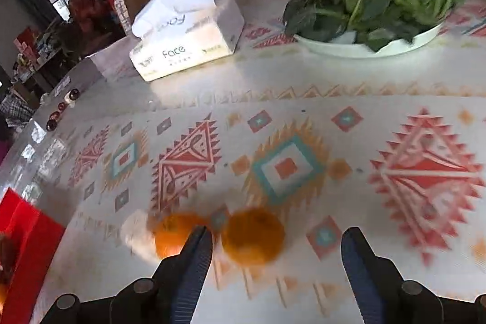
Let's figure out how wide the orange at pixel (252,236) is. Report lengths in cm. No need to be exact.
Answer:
3
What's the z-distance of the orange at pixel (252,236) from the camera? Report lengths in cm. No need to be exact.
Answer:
13
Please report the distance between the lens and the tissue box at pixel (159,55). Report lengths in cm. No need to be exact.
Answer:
31
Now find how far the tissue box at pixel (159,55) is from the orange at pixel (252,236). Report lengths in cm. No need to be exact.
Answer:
28
